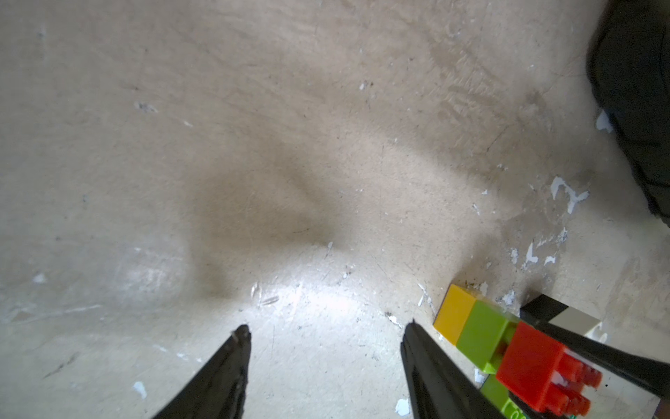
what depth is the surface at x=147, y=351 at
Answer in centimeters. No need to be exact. 10
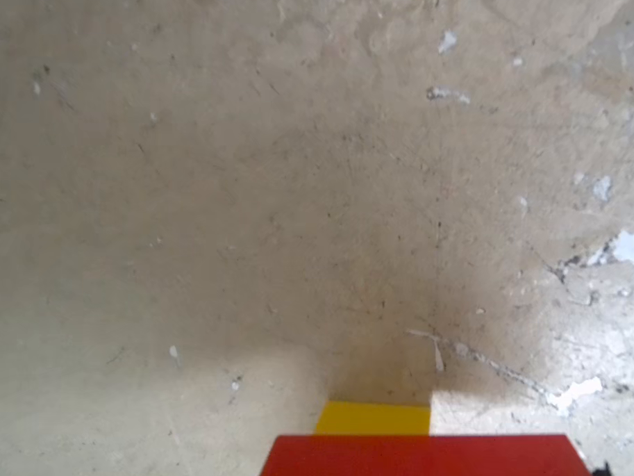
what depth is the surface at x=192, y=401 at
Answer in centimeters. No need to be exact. 16
